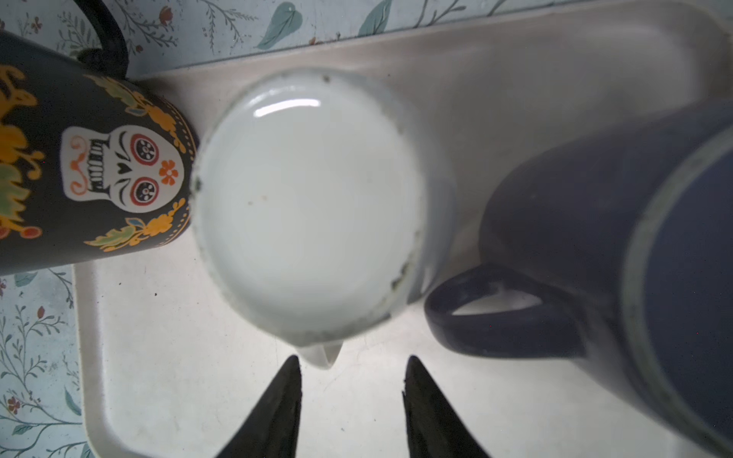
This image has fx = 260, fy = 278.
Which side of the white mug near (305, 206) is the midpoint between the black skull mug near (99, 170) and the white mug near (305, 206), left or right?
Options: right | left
left
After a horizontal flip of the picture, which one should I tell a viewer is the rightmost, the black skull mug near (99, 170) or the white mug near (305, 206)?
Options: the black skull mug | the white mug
the black skull mug
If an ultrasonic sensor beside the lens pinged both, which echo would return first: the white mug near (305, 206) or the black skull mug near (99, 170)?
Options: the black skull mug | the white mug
the white mug
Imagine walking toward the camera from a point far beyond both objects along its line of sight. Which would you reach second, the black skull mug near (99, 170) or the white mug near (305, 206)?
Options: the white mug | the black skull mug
the white mug
